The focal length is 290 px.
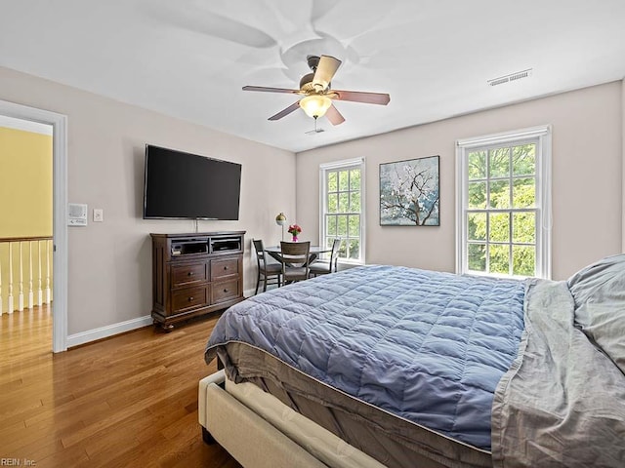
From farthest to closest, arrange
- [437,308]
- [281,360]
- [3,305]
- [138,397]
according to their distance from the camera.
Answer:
[3,305]
[138,397]
[437,308]
[281,360]

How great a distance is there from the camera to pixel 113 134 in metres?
3.05

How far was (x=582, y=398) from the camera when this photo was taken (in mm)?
742

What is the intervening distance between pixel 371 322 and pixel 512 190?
2.83 m

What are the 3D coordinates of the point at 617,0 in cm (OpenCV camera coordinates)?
(181, -138, 170)

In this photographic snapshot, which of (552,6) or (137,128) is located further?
(137,128)

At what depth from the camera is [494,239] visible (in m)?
3.34

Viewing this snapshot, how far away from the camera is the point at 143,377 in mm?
2219

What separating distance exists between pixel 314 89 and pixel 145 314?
120 inches

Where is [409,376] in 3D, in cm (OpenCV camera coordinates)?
(32, 47, 95)

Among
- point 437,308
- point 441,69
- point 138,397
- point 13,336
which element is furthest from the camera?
point 13,336

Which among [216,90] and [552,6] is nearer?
[552,6]

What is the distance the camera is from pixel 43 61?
234cm

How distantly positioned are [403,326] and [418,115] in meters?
2.94

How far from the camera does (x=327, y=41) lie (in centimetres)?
207

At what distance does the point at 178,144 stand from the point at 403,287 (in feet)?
10.3

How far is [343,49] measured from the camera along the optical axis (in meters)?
2.16

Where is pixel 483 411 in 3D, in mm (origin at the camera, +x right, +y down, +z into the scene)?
(470, 489, 788)

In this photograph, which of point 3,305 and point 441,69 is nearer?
point 441,69

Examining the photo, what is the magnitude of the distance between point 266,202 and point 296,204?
27.9 inches

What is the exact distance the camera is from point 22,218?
403cm

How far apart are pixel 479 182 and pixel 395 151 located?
1.17m

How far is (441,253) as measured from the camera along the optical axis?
11.9 ft
